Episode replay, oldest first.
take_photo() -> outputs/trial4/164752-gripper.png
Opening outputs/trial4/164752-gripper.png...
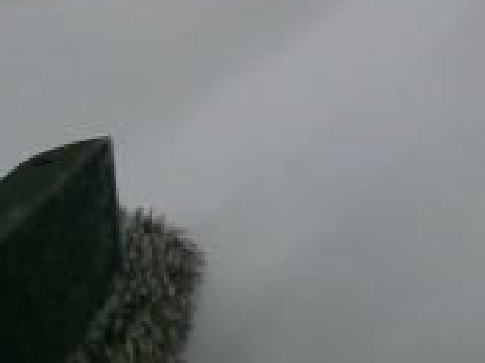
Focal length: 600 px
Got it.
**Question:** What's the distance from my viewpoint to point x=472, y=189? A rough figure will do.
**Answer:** 176 millimetres.

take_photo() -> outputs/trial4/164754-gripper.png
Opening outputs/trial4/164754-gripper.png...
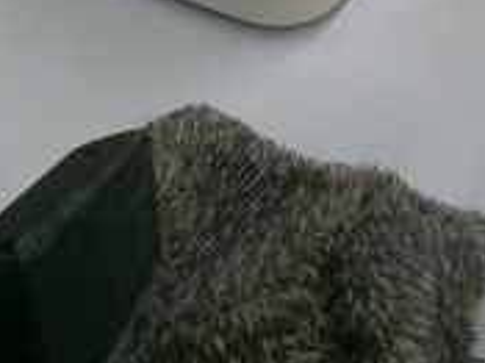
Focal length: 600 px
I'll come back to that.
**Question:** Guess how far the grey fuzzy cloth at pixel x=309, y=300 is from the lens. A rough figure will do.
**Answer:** 155 millimetres.

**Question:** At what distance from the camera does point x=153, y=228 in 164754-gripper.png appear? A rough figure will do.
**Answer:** 101 millimetres.

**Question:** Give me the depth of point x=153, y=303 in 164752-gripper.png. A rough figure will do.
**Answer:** 152 millimetres.

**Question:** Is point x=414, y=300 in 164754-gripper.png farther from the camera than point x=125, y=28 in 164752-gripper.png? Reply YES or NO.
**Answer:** NO.

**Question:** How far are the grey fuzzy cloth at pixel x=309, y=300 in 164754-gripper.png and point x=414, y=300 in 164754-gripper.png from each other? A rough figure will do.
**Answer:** 27 millimetres.

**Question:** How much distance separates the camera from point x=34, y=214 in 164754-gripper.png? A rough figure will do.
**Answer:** 76 millimetres.

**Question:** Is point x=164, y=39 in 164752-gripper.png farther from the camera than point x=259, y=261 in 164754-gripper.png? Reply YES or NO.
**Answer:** YES.

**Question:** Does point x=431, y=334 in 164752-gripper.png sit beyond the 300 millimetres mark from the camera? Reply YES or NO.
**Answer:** NO.

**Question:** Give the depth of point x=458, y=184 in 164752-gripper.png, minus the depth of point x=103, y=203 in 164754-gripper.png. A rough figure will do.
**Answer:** 93 millimetres.

